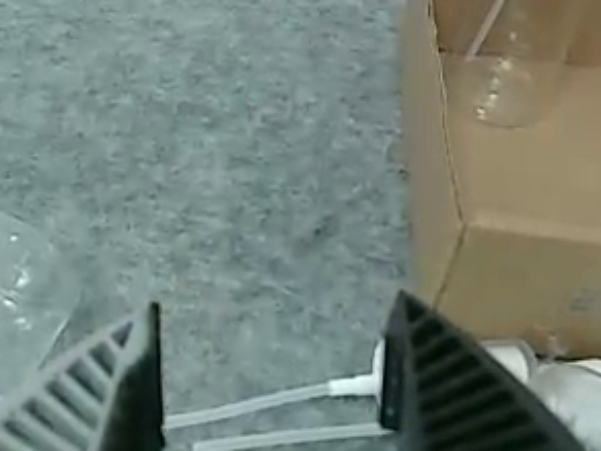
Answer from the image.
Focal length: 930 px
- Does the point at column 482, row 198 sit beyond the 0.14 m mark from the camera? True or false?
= true
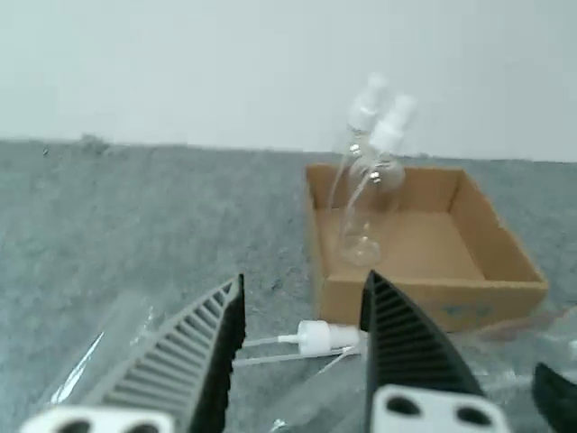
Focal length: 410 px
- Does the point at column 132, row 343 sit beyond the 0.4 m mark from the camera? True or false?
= false
